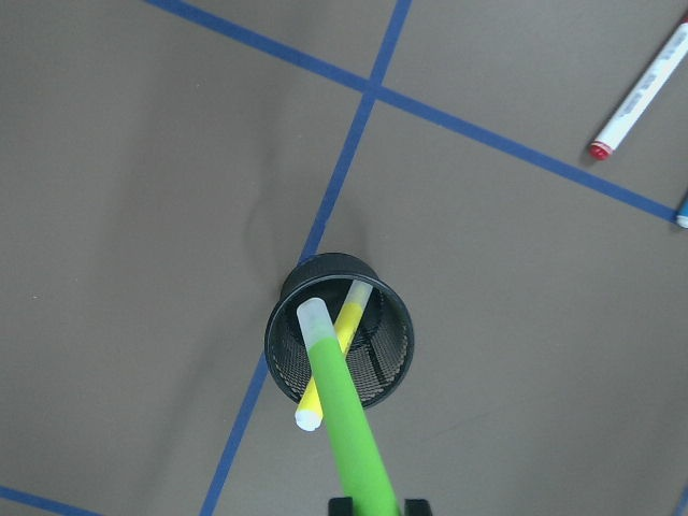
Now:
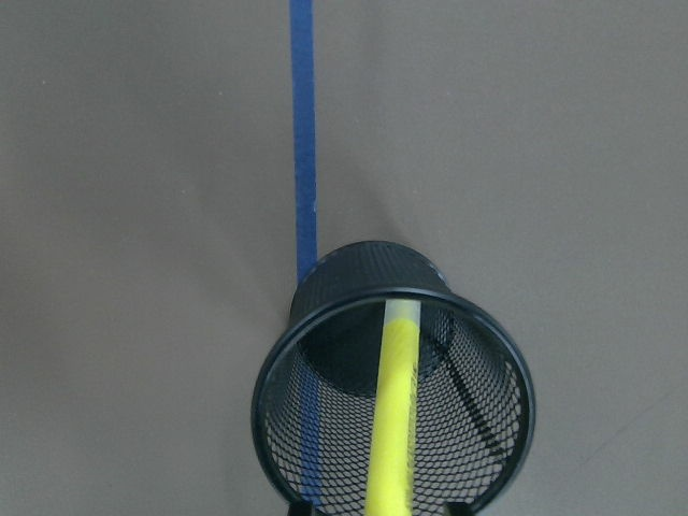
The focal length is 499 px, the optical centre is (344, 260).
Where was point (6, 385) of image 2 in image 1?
[82, 258]
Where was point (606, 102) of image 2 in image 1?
[509, 229]
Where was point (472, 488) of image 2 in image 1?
[364, 398]
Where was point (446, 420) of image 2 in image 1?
[358, 370]
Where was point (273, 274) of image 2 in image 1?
[285, 253]
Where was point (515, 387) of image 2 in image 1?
[405, 350]
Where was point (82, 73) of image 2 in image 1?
[223, 92]
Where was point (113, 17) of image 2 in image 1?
[255, 70]
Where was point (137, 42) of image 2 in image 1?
[263, 89]
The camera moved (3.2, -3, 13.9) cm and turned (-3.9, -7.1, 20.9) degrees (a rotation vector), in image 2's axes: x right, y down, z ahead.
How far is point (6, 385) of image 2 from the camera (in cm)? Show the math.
Match in image 1: (82, 258)
Lens distortion: small
With the camera's turn undone = (82, 258) rotated by (3.9, 7.1, -20.9) degrees = (165, 303)
Shift in x = 165 − 6 = 159 px
Pixels from centre = 165 − 344 = -179 px
Depth = (focal length × move right − pixels from centre × move ahead) ÷ shift = (499 × 3.2 − (-179) × 13.9) ÷ 159 = (1596.8 − (-2488.1)) ÷ 159 = 4084.9 ÷ 159 = 25.7 cm
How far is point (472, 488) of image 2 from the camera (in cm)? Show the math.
Match in image 1: (364, 398)
Lens distortion: small
With the camera's turn undone = (364, 398) rotated by (3.9, 7.1, -20.9) degrees = (467, 338)
Shift in y = 338 − 488 = -150 px
Pixels from centre = 338 − 260 = 78 px
Depth = (focal length × move down − pixels from centre × move ahead) ÷ shift = (499 × (-3) − 78 × 13.9) ÷ (-150) = (-1497 − 1084.2) ÷ (-150) = -2581.2 ÷ (-150) = 17.2 cm
